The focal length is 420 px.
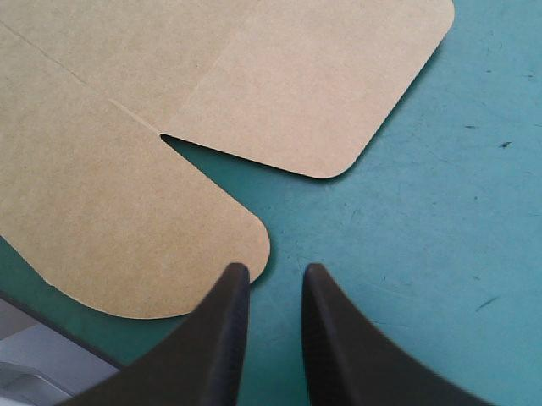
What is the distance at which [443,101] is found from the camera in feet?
0.711

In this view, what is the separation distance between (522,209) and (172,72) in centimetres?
19.8

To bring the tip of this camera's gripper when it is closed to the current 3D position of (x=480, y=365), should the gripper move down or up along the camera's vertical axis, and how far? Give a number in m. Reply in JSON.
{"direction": "down", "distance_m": 0.046}

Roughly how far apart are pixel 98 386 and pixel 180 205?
16.1 centimetres

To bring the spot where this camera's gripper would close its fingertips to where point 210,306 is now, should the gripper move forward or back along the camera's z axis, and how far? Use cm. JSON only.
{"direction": "back", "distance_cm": 3.0}

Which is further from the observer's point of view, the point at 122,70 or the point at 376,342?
the point at 122,70

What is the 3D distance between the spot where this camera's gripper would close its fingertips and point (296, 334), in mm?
83

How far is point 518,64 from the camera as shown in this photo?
8.53 inches

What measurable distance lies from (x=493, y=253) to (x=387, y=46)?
0.394 ft

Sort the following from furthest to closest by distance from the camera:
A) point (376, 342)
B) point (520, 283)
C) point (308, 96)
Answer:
point (308, 96), point (520, 283), point (376, 342)

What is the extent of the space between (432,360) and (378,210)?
0.229 ft

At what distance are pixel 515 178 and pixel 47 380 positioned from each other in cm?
24.9

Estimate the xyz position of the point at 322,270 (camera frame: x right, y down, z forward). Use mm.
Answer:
(14, 24, 114)

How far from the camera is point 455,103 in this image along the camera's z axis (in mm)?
216

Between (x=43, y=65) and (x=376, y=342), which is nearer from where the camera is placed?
(x=376, y=342)

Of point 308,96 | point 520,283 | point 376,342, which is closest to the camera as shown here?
point 376,342

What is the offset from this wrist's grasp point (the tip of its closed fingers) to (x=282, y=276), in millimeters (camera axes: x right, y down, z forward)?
(5, 13, 81)

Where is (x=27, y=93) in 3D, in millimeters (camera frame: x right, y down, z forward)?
(-147, -55, 256)

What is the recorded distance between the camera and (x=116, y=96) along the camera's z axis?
247 mm

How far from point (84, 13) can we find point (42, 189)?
0.116 meters

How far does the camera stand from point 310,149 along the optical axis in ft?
0.723

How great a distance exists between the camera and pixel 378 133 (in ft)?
0.713

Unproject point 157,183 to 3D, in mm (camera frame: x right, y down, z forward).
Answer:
(-61, 0, 227)

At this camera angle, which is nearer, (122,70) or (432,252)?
(432,252)

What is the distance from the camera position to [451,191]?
0.666 ft

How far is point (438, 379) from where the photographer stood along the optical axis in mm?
68

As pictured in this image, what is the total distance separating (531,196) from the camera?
197 millimetres
